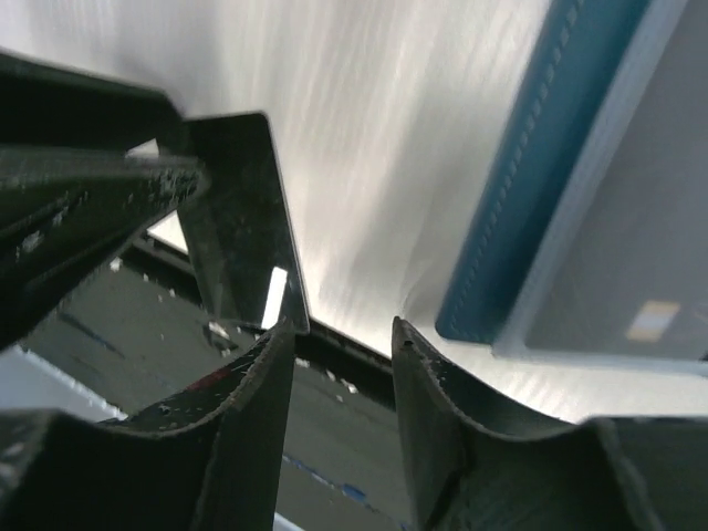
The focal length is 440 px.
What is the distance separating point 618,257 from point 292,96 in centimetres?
10.0

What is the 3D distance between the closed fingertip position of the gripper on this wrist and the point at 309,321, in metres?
0.029

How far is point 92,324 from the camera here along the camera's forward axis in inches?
9.38

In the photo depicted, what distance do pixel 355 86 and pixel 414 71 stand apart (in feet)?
0.058

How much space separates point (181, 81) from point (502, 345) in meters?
0.133

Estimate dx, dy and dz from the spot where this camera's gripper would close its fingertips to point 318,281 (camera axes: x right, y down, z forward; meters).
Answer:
(-0.010, -0.016, 0.013)

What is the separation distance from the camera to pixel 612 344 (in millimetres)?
101

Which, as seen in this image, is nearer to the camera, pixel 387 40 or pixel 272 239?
pixel 387 40

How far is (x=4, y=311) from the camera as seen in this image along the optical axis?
12.7cm

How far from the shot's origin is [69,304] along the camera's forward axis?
0.240 meters

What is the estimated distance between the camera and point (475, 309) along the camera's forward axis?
10.4 cm

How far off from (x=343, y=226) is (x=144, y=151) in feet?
0.263

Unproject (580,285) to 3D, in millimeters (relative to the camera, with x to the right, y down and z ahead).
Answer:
(47, 4, 90)

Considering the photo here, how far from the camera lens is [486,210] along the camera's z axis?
9.1 centimetres

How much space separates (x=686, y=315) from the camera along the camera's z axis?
0.320ft

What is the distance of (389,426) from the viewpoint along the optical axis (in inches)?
7.03

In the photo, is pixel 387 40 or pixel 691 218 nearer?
pixel 691 218

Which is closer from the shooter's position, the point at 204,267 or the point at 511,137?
the point at 511,137

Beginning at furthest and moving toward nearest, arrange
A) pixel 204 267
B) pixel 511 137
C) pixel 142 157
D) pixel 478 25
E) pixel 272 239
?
pixel 204 267 → pixel 272 239 → pixel 142 157 → pixel 478 25 → pixel 511 137

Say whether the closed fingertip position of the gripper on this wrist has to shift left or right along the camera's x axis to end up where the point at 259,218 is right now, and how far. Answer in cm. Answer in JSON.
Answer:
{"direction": "left", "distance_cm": 3.1}

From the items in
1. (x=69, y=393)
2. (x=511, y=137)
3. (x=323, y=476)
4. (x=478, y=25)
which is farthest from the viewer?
(x=69, y=393)

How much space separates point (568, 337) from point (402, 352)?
4.1 centimetres

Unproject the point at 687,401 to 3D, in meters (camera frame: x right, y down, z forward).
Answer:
(0.097, 0.038, 0.124)

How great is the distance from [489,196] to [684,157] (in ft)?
0.110

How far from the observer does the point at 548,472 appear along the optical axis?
0.041 meters

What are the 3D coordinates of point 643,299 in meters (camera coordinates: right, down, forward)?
(0.063, 0.007, 0.094)

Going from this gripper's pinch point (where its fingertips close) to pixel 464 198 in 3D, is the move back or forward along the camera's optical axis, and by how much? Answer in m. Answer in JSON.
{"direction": "back", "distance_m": 0.024}
